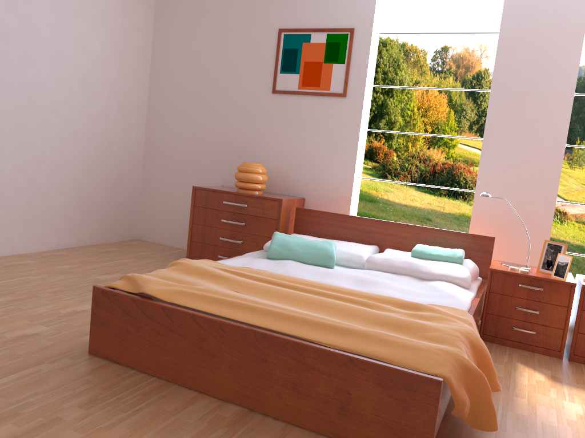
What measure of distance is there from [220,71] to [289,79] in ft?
2.22

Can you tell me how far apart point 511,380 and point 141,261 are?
2741 millimetres

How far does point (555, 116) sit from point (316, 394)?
8.61ft

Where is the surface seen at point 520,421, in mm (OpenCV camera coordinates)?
(887, 787, 1969)

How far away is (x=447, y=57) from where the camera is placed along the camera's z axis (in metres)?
5.55

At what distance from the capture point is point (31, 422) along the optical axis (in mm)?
1588

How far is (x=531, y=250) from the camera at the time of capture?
342cm

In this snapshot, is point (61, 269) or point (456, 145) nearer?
point (61, 269)

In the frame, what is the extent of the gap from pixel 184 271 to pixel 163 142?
255cm

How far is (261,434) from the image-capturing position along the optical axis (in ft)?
5.47

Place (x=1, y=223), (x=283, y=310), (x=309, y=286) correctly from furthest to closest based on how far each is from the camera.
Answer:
(x=1, y=223)
(x=309, y=286)
(x=283, y=310)

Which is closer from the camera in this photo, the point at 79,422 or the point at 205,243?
the point at 79,422

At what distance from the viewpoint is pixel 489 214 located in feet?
11.5

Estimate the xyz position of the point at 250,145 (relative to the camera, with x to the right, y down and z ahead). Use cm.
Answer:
(-36, -62, 429)

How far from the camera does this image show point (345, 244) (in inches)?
134

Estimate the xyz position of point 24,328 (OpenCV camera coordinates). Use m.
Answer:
(-1.23, 0.51, 2.34)

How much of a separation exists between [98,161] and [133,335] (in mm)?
2660

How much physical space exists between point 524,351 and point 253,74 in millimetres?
2900

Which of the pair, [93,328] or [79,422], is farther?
[93,328]

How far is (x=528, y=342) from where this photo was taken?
9.25 ft

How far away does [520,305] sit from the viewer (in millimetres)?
2827

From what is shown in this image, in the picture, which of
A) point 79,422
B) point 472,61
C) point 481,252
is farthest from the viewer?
point 472,61

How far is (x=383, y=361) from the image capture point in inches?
64.0
